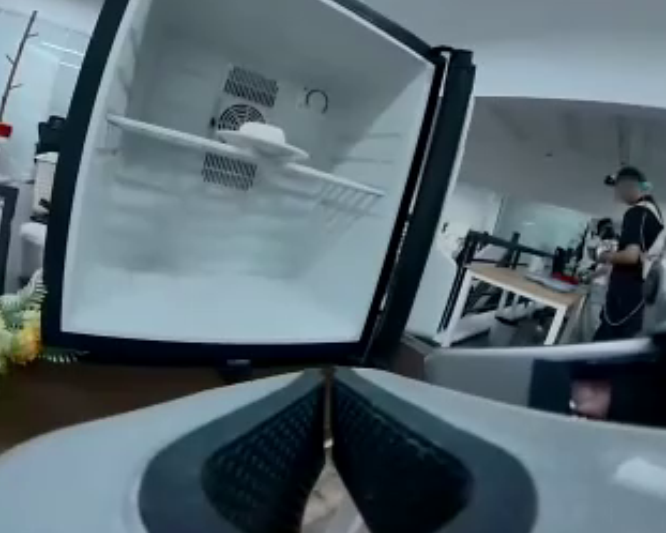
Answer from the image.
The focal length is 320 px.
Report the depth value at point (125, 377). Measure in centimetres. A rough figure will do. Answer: Around 31 centimetres.
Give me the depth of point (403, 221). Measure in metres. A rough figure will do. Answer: Around 0.43 metres.
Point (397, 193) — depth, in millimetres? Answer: Close to 424 millimetres.
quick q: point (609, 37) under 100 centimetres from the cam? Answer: Nope.
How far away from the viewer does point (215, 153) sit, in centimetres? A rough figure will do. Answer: Close to 47 centimetres.
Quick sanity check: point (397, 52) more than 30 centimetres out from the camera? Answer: Yep.
